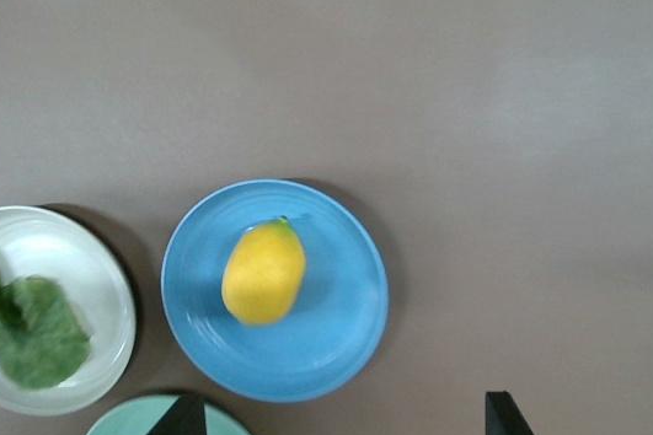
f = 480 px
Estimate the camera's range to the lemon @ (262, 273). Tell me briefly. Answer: Looks like 36.2 cm.
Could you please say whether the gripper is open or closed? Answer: The gripper is open, as its two black fingers are well apart.
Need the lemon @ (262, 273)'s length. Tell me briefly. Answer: Around 8.4 cm long.
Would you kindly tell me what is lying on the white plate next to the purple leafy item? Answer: The leafy item is actually green, and nothing else is clearly visible beside it.
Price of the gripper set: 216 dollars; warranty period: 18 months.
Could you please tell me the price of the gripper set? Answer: The price of the gripper set is 216 dollars.
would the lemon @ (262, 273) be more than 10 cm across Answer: No.
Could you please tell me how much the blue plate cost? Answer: I'm sorry, but the photo doesn't show what the blue plate cost, so I can't tell.
